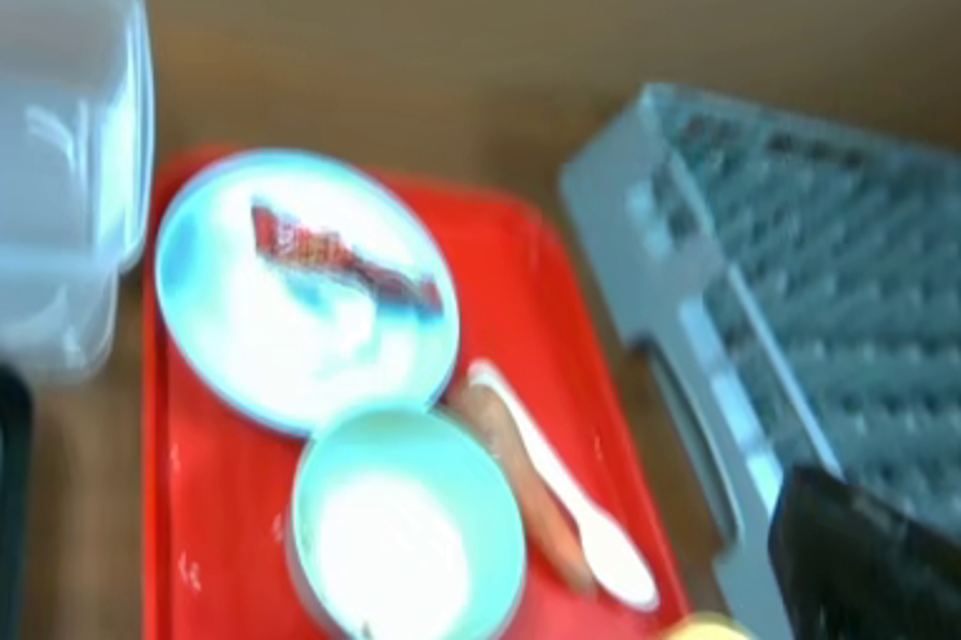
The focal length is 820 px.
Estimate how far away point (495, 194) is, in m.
0.59
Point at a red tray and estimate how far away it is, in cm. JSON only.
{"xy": [222, 613], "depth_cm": 36.2}
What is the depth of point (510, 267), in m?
0.57
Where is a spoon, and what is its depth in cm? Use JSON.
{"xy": [613, 555], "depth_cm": 45.3}
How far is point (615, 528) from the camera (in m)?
0.47
